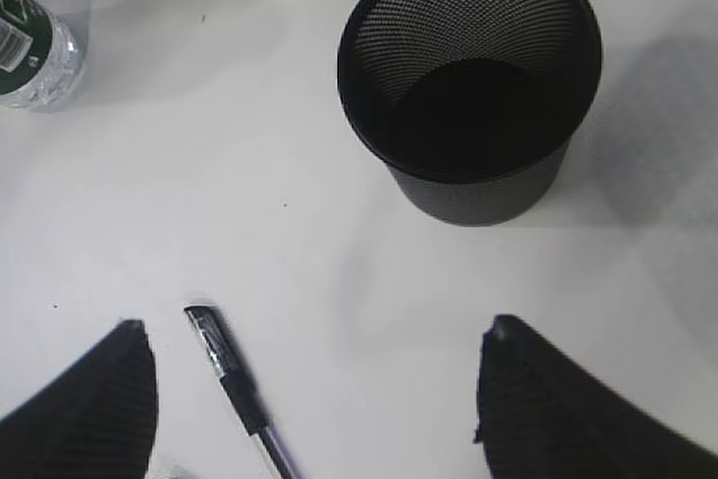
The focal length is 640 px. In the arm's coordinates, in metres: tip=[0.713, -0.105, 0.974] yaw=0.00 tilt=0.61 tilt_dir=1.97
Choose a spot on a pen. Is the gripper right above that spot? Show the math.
Pen: at (239, 386)
Going straight down, the gripper lands at: (410, 305)
Gap right in the picture ≈ -0.082 m
Gap up in the picture ≈ -0.037 m
Picture right, in the arm's axes = (cos(yaw), sin(yaw)) = (cos(0.00), sin(0.00)) = (1.000, 0.000)
Picture up, in the arm's axes = (-sin(yaw), cos(yaw)) = (0.000, 1.000)
Move = gap right × picture right + gap up × picture up = -0.082 × (1.000, 0.000) + (-0.037) × (0.000, 1.000) = (-0.082, -0.037) m
Target = tip + move = (0.713, -0.105) + (-0.082, -0.037) = (0.631, -0.142) m
Length of the move = √((-0.082)² + (-0.037)²) = 0.090 m
Lined up (within 0.02 m)? 0.090 ≥ 0.02, so no
